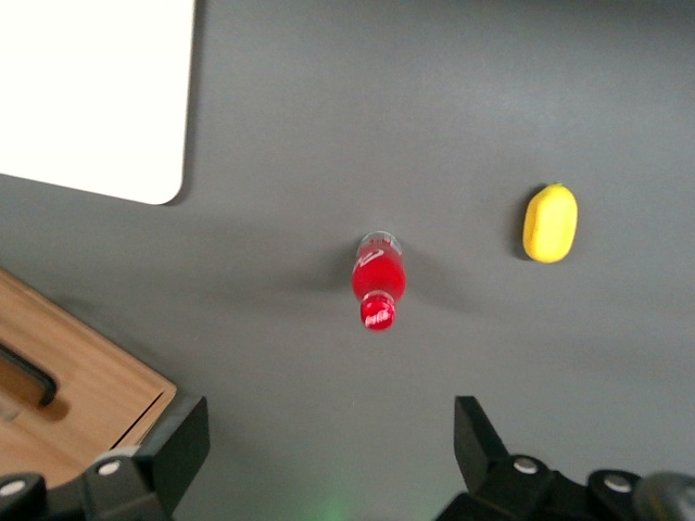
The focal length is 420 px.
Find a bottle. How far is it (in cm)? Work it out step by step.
Position in the image: (377, 271)
Edges: (352, 281), (405, 281)
Span in pixels = 405 − 352 = 53 px
Real span ≈ 5.2 cm
Depth = focal length × real span / span in pixels = 420 × 5.2 / 53 = 41.2 cm
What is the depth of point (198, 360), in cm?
56.0
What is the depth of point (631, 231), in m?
0.480
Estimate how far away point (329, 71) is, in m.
0.446
